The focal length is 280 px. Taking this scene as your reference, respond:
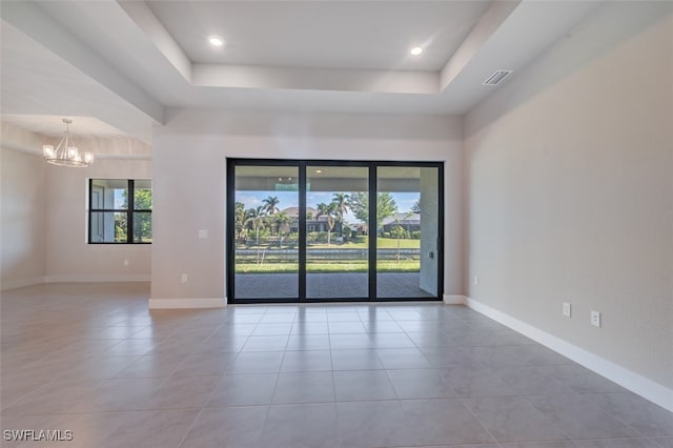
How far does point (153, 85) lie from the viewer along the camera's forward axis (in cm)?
363

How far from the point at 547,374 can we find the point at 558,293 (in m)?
0.84

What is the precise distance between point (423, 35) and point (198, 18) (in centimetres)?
232

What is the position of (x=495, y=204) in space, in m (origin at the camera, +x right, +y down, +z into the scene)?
(2.12, -0.26, 3.73)

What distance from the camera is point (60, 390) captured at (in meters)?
2.09

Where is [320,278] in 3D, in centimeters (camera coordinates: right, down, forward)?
(-27, 90, 464)

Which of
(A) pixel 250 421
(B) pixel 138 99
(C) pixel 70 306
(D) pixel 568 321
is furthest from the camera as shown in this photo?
(C) pixel 70 306

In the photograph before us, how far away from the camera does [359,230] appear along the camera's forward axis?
4.63 metres

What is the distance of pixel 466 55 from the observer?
10.1 ft

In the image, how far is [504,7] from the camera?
246 cm

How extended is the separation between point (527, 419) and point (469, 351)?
3.22 ft

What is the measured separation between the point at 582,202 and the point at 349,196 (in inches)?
115

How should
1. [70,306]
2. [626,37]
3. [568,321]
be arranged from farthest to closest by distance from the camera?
[70,306] > [568,321] > [626,37]

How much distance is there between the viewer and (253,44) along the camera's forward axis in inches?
125

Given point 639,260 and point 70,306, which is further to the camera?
point 70,306

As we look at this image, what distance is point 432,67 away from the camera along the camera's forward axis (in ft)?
12.0

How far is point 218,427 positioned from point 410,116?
4.51 metres

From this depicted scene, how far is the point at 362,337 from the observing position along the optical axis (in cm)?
312

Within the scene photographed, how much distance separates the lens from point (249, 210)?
458 cm

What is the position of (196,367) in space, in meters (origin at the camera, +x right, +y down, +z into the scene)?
(-1.23, 1.25, 2.45)

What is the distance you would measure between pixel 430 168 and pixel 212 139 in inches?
139

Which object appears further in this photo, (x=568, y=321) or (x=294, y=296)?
(x=294, y=296)

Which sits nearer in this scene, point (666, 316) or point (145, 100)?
point (666, 316)
